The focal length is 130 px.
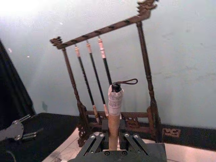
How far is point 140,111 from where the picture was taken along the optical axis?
1.628 feet

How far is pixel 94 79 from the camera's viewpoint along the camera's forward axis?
0.56 metres

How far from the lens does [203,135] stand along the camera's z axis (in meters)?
0.36

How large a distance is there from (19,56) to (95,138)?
2.944 ft

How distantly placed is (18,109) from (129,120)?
843 mm

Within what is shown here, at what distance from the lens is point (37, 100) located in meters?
0.90

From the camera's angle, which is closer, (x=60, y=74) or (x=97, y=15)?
(x=97, y=15)

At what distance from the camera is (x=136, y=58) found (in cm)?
43.3

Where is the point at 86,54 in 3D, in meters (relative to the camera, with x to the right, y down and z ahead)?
(-0.082, -0.108, 0.538)

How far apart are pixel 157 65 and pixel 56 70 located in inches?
19.55

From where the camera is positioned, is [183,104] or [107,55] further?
[107,55]

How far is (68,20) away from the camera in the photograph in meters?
0.53

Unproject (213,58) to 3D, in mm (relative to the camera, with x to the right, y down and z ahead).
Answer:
(265, -56, 329)

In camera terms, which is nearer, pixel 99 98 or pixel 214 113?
pixel 214 113

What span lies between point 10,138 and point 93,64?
12.63 inches

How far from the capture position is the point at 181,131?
40.1cm

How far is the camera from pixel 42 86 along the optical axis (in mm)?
805
